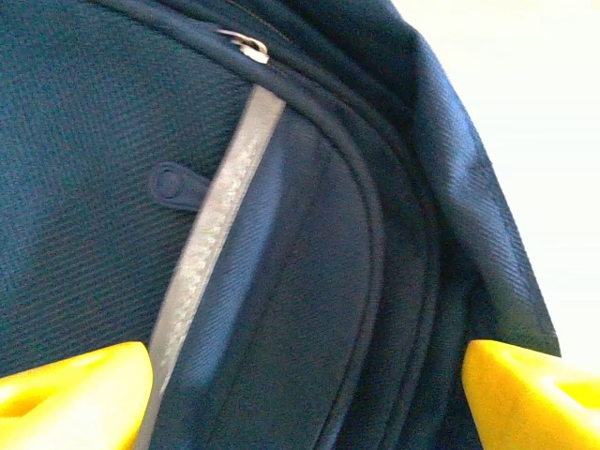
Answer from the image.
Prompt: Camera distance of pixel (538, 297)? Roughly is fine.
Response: 9 cm

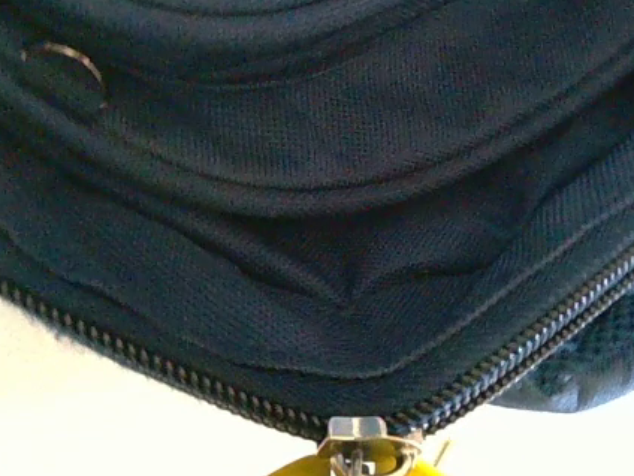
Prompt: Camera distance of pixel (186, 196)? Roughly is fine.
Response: 12 cm

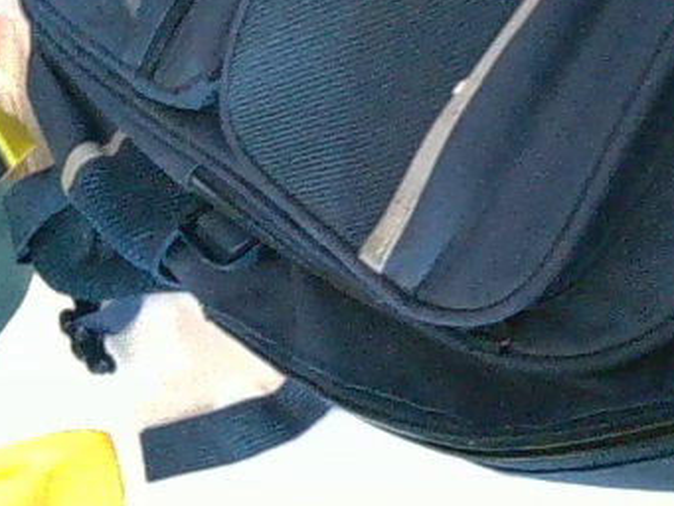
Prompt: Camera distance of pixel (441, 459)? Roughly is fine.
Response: 29 cm

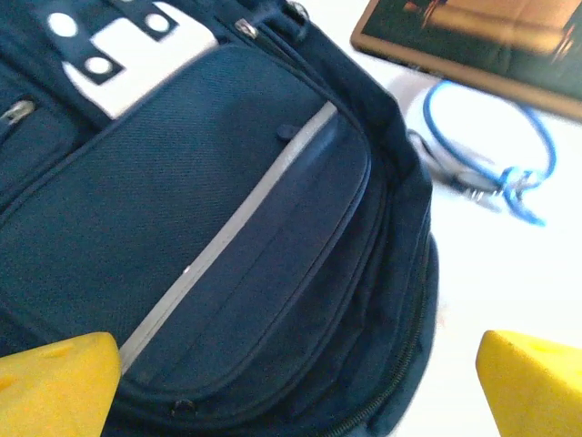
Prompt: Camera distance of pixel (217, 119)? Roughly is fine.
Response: 24 cm

